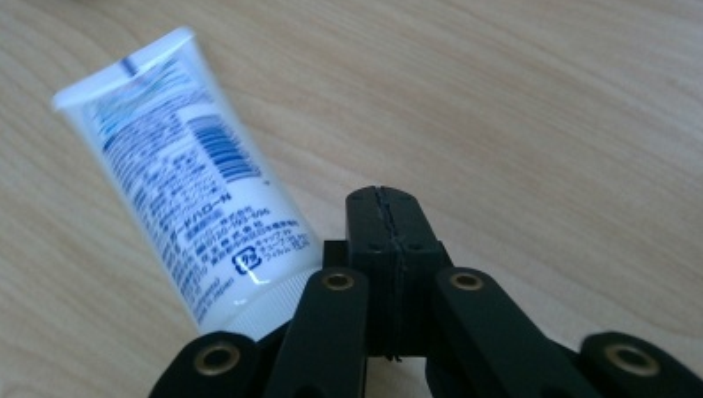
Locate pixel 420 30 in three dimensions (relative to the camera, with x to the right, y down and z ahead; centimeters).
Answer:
(3.1, -7.5, 17.2)

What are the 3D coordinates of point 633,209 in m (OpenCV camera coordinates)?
(0.099, 0.004, 0.136)

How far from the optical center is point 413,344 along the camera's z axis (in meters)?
0.078

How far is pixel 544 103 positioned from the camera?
0.154 m

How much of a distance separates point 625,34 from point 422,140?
107 millimetres

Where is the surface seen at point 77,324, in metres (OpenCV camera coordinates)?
(-0.090, 0.041, 0.124)

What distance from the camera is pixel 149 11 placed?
0.595 feet

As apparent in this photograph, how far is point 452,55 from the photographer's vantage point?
0.543 ft

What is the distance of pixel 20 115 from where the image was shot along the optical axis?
159 millimetres

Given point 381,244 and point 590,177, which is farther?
point 590,177

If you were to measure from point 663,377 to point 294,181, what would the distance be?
4.50 inches

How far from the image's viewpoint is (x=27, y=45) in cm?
17.5

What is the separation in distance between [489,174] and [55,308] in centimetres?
15.7

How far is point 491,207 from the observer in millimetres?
137

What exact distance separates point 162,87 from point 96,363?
3.91 inches

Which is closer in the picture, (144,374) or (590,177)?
(144,374)

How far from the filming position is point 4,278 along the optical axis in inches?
5.15

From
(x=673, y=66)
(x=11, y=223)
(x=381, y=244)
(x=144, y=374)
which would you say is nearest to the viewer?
(x=381, y=244)

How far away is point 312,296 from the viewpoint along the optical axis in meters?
0.067

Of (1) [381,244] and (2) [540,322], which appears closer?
(1) [381,244]

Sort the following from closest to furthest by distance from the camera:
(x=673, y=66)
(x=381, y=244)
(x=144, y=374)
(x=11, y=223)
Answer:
(x=381, y=244) → (x=144, y=374) → (x=11, y=223) → (x=673, y=66)

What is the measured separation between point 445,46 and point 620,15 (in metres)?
0.082

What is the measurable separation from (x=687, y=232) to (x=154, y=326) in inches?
7.11
